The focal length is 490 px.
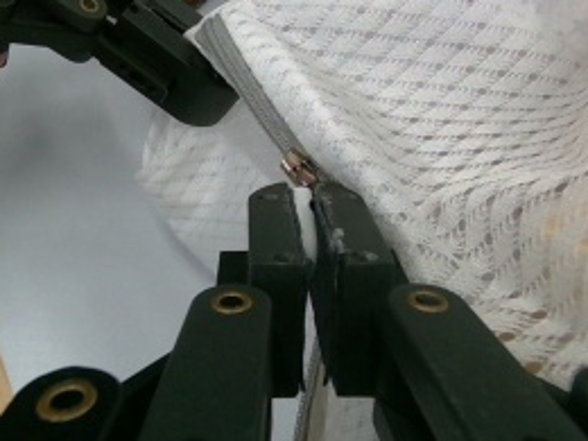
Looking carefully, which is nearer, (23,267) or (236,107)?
(236,107)

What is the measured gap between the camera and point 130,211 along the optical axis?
22.0cm

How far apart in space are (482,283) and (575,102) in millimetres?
77

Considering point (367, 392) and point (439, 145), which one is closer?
point (367, 392)

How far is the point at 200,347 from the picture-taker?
0.063 m

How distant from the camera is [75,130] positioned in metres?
0.250

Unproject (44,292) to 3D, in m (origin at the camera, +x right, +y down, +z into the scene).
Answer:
(-0.113, 0.033, 0.217)

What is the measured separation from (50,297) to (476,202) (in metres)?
0.180

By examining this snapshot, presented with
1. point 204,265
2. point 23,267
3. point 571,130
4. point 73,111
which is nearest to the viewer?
point 571,130

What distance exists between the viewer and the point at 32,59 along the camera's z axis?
0.928 feet

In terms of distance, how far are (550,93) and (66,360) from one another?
0.701ft

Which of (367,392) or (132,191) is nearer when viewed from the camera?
(367,392)

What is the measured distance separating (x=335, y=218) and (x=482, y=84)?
0.110 meters

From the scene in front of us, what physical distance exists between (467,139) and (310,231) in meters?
0.096

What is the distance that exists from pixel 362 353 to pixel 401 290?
0.013 metres

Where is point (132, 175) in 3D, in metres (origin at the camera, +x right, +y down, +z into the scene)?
(-0.076, -0.021, 0.227)

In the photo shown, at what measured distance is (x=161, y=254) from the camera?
0.678 feet

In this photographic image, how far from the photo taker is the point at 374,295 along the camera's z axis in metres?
0.080

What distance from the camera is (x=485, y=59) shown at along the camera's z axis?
17.4cm

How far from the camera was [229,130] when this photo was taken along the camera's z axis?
0.612 feet

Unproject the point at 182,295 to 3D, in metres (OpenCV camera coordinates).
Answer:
(-0.045, 0.030, 0.197)

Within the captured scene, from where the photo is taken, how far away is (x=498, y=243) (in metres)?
0.155

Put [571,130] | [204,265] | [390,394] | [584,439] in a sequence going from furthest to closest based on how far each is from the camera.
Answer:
[204,265]
[571,130]
[390,394]
[584,439]
